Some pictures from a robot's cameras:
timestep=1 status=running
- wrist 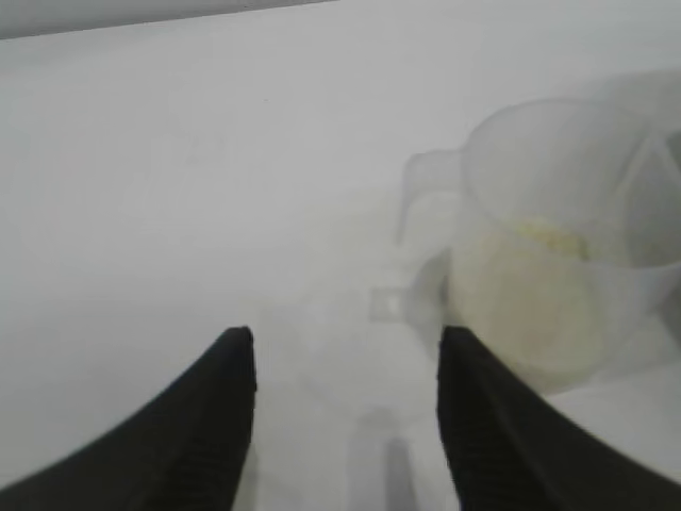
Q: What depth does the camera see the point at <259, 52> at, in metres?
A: about 0.352 m
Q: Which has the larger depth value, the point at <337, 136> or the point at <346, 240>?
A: the point at <337, 136>
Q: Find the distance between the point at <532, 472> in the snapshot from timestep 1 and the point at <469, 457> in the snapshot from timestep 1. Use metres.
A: about 0.031 m
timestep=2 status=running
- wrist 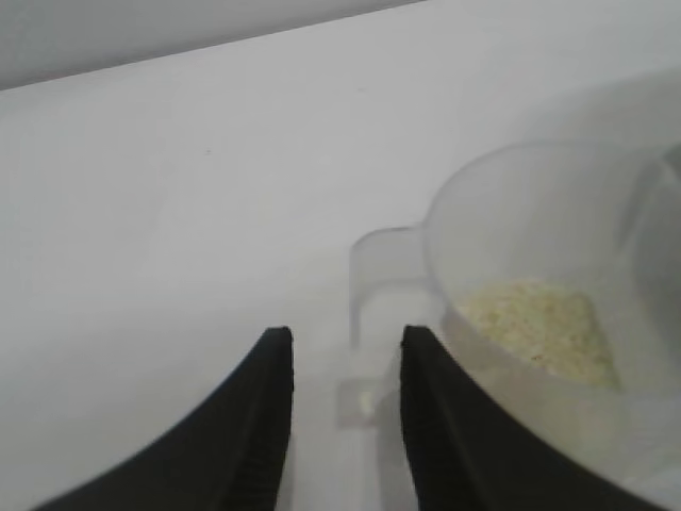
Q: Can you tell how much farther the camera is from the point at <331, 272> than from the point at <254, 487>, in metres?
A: about 0.137 m
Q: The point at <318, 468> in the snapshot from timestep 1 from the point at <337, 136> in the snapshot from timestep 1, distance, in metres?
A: about 0.174 m
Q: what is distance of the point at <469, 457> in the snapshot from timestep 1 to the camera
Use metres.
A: about 0.099 m
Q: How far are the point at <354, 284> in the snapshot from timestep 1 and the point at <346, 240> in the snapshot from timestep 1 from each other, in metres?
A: about 0.025 m
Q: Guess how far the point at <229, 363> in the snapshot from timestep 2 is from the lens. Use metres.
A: about 0.190 m
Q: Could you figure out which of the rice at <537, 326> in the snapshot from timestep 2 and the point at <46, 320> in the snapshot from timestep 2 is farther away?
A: the point at <46, 320> in the snapshot from timestep 2
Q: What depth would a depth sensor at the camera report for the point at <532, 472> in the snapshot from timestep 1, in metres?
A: about 0.069 m
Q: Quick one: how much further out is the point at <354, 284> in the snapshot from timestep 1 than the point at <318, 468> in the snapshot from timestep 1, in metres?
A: about 0.050 m
